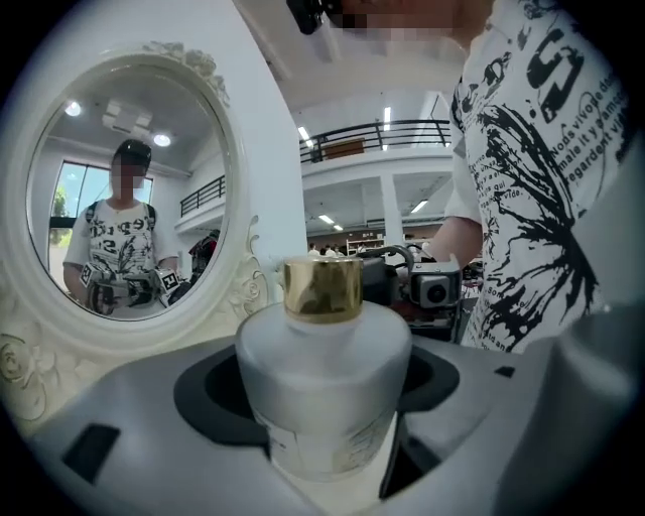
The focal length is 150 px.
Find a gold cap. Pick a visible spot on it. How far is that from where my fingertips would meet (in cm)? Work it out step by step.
Where the fingertips would meet: at (333, 327), depth ≈ 11.0 cm
Gold cap: at (324, 289), depth ≈ 7.2 cm
Ahead = object depth − fingertip depth = 7.2 − 11.0 = -3.8 cm
Right of the fingertips ≈ -0.8 cm
Down from the fingertips ≈ -3.8 cm
Distance = √(ahead² + right² + down²) = √((-3.8)² + (-0.8)² + (-3.8)²) = 5.4 cm
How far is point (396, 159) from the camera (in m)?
2.345
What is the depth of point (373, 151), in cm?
241.5
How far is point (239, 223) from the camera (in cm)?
37.6
